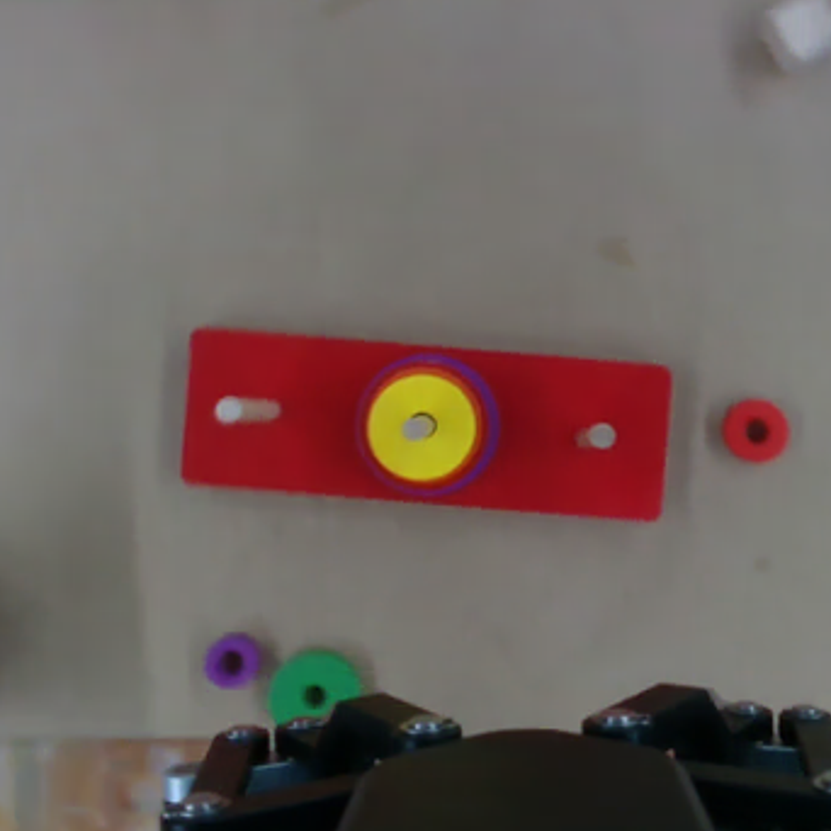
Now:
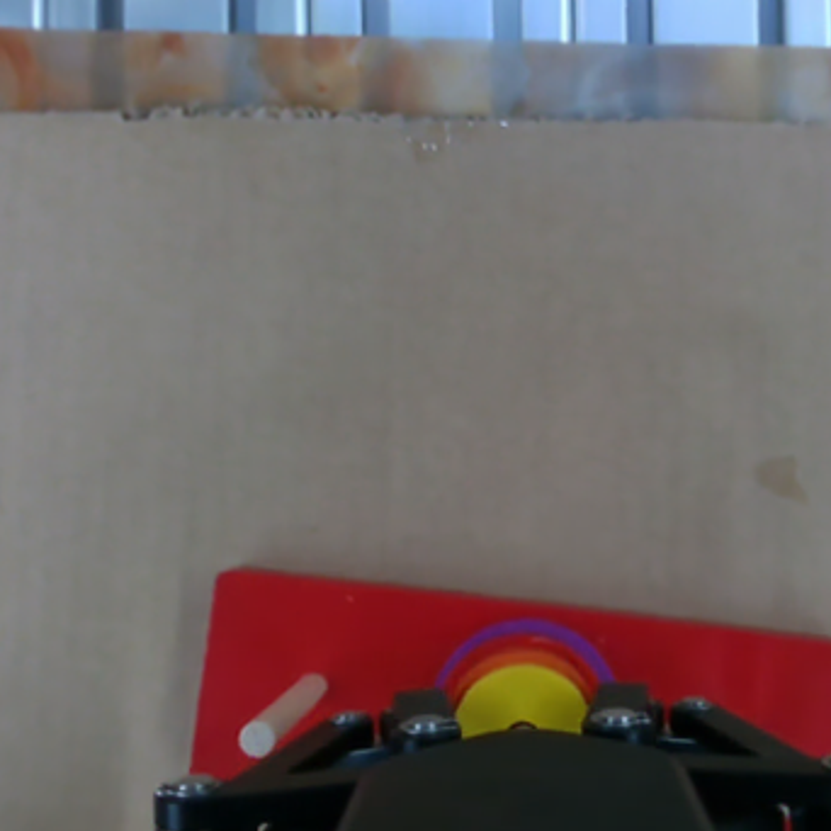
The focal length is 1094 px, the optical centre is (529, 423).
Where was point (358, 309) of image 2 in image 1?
[288, 132]
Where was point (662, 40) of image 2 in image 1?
out of view
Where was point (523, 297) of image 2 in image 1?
[415, 119]
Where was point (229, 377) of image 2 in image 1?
[192, 187]
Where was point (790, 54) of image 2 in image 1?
out of view
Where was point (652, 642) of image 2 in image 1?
[519, 371]
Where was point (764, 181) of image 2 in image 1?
[595, 23]
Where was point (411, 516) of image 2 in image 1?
[337, 288]
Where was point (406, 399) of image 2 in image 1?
[329, 200]
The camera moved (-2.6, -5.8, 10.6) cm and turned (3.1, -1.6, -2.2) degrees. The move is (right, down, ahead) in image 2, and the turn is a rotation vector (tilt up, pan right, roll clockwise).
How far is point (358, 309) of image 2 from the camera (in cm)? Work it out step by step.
Match in image 1: (288, 132)
Lens distortion: small
Without the rotation = (288, 132) rotated by (-3.1, 1.6, 2.2) degrees = (333, 188)
Parallax in y = 188 - 309 = -121 px
Pixels from centre = 188 - 423 = -235 px
Depth = (focal length · move down - pixels from centre · move ahead) / parallax = (1094 · (-5.8) - (-235) · 10.6) / (-121) = (-6345.2 - (-2491)) / (-121) = -3854.2 / (-121) = 31.9 cm
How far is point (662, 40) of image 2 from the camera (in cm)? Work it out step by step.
Match in image 1: out of view, so can't triangulate
Depth by eye ≈ 32.8 cm
